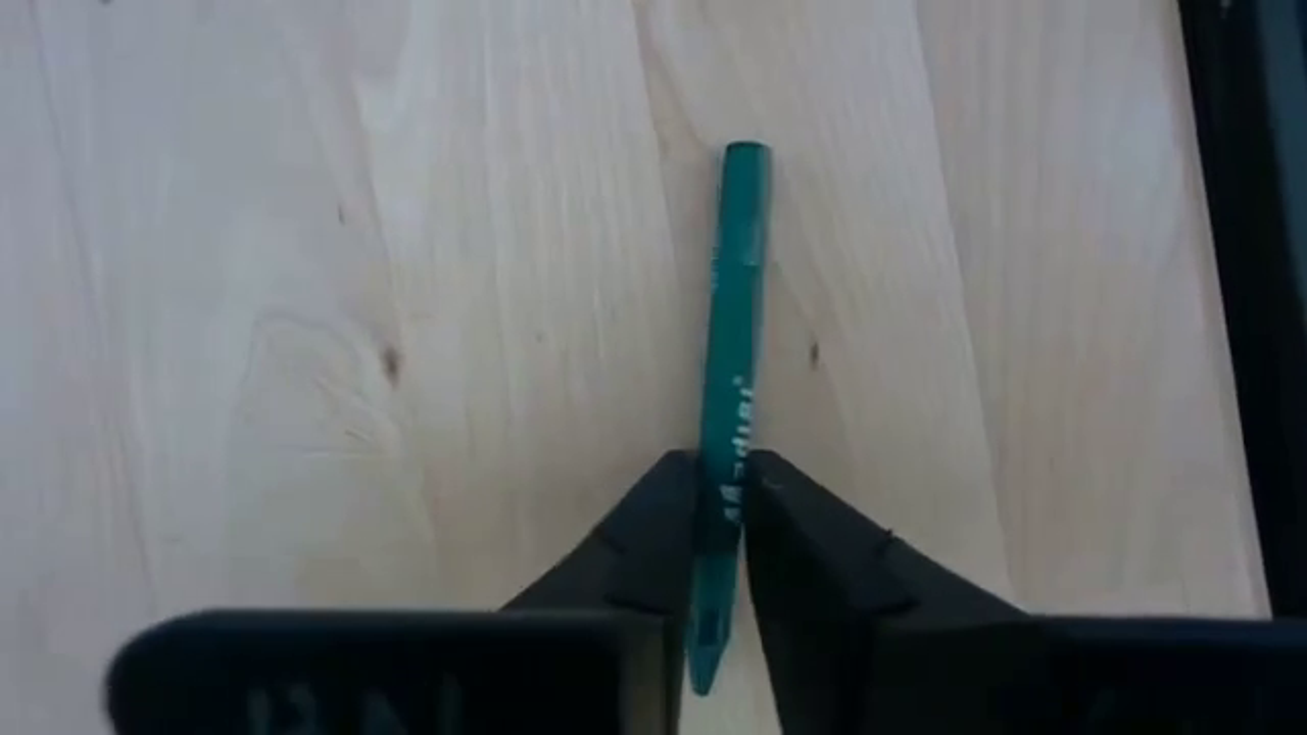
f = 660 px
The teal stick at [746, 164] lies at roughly 3.9 inches from the camera.
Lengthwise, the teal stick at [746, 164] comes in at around 3.3 inches.
